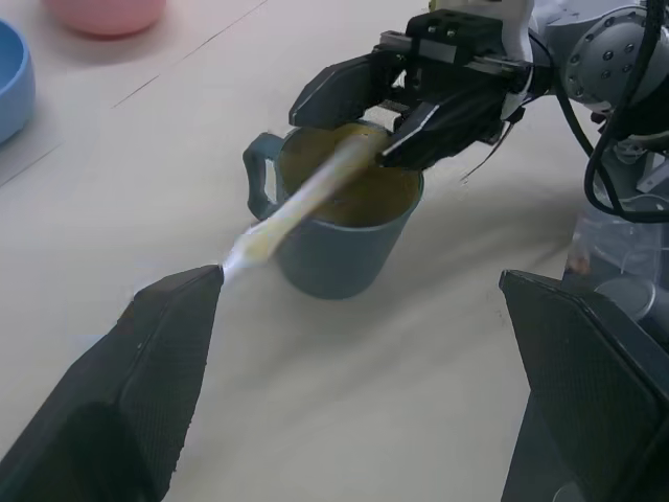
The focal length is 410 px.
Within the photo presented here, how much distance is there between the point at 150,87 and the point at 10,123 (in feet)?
0.386

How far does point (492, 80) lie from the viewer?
190mm

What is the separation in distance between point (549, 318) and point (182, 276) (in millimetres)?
75

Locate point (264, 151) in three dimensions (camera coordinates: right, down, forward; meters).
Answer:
(-0.035, -0.051, 0.206)

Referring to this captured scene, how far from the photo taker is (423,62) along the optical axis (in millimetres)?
203

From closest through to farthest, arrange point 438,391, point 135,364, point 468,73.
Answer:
1. point 135,364
2. point 468,73
3. point 438,391

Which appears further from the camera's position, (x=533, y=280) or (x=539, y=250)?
(x=539, y=250)

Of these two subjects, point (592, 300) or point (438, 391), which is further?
point (438, 391)

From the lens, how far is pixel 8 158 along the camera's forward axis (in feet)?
1.042

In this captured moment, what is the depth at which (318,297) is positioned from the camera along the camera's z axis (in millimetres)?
279

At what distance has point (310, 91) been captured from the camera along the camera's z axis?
183 mm

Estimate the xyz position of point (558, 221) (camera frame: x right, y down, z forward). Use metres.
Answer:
(0.188, -0.027, 0.343)

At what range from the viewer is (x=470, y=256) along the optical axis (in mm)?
314

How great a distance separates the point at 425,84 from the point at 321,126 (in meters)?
0.059

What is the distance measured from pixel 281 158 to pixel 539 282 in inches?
5.74

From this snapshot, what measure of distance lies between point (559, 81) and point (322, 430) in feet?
0.821

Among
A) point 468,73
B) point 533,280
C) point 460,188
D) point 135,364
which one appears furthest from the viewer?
point 460,188

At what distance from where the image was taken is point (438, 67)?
199mm

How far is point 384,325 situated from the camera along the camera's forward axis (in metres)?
0.277

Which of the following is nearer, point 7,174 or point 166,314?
point 166,314

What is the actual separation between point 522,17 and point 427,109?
0.233 feet

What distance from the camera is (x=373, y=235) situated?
0.669 ft

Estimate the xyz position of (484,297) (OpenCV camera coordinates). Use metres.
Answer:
(0.108, 0.032, 0.296)
